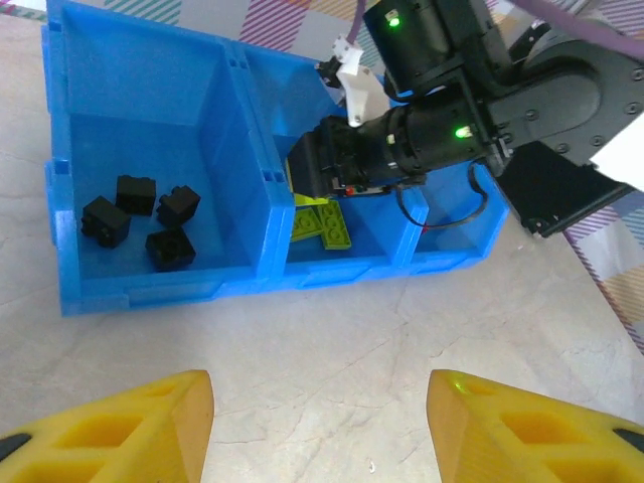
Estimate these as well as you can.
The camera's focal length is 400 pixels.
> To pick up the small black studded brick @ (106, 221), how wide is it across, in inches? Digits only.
1.6
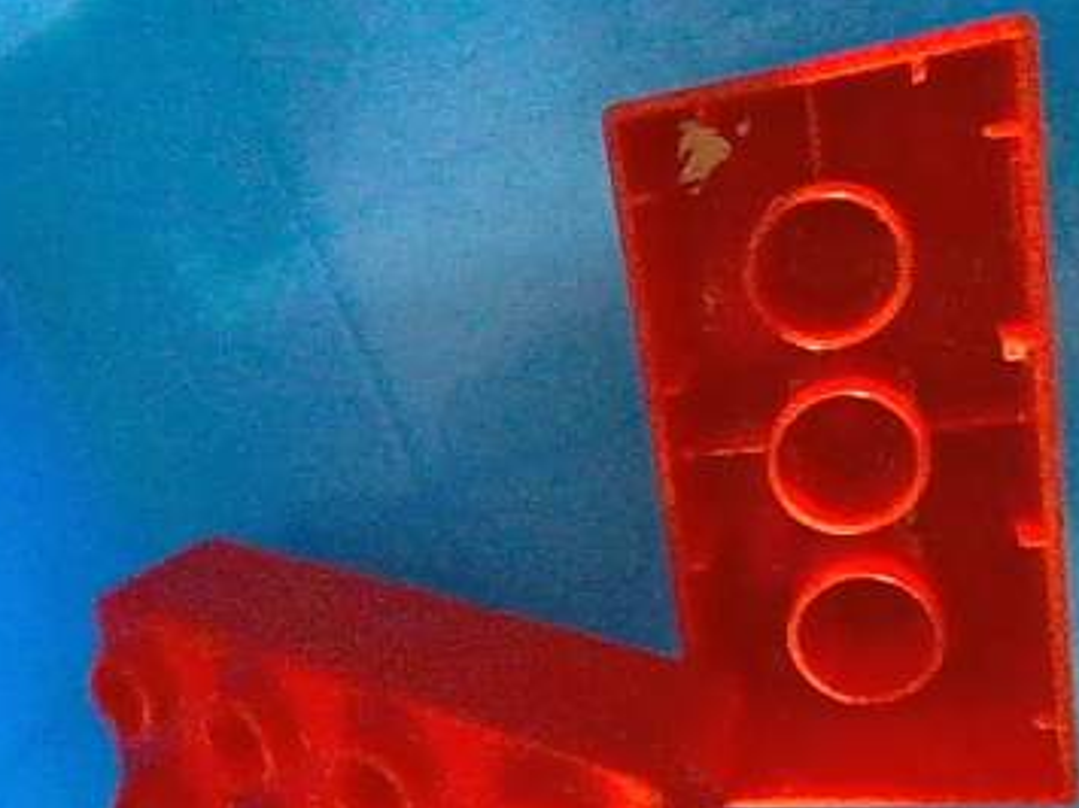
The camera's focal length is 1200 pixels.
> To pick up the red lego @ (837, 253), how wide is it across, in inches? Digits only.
1.3
